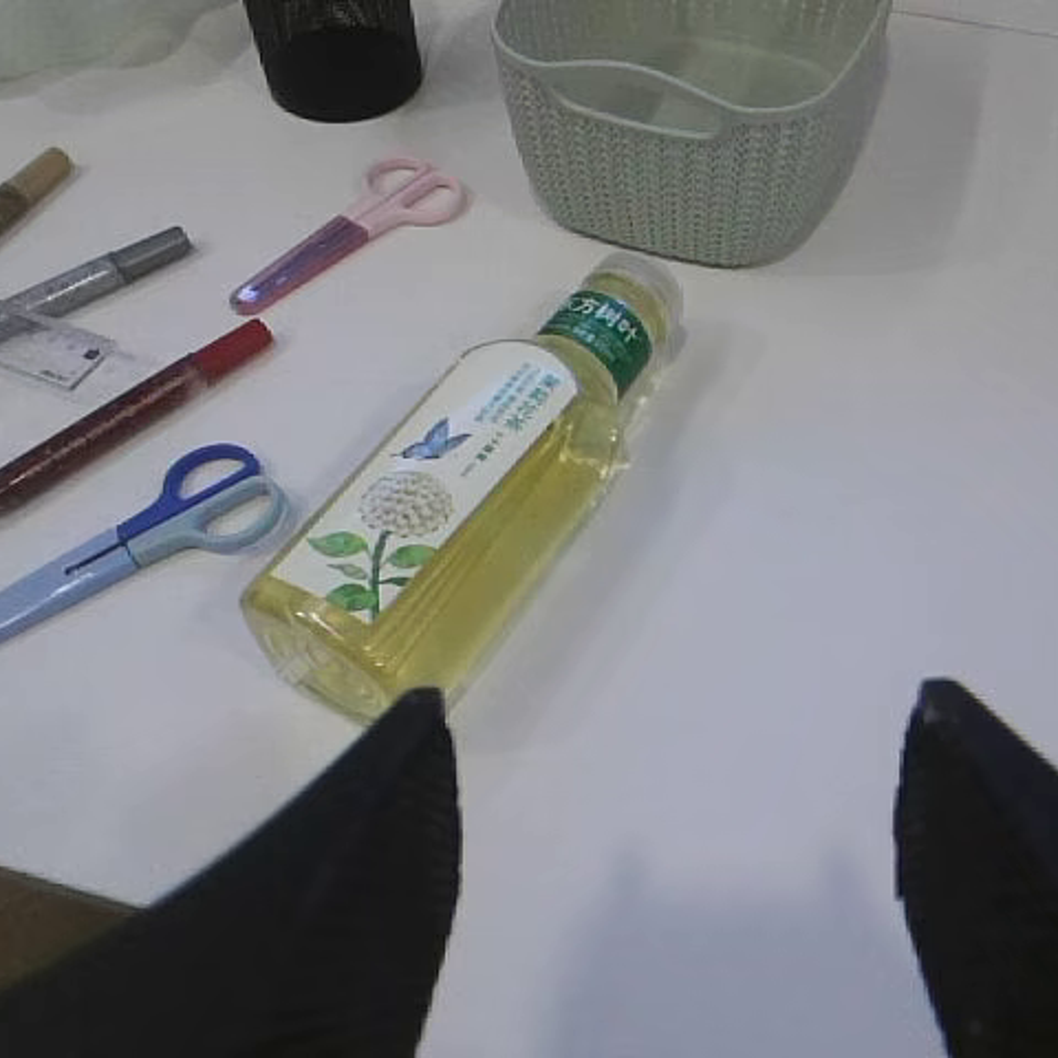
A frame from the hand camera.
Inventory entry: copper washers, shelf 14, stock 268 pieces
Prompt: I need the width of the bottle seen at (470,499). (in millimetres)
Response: roughly 71 millimetres

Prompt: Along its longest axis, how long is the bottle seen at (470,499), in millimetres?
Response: roughly 204 millimetres

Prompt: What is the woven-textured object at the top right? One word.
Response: Basket

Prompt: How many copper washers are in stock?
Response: 268 pieces

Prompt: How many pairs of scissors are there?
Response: Two pairs

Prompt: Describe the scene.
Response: A white tabletop holds a clear bottle of yellowish drink lying on its side, with markers and scissors to its left. A grey-green basket and a black mesh container stand at the back. Two dark gripper fingers reach in from the bottom of the view.

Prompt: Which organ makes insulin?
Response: The pancreas

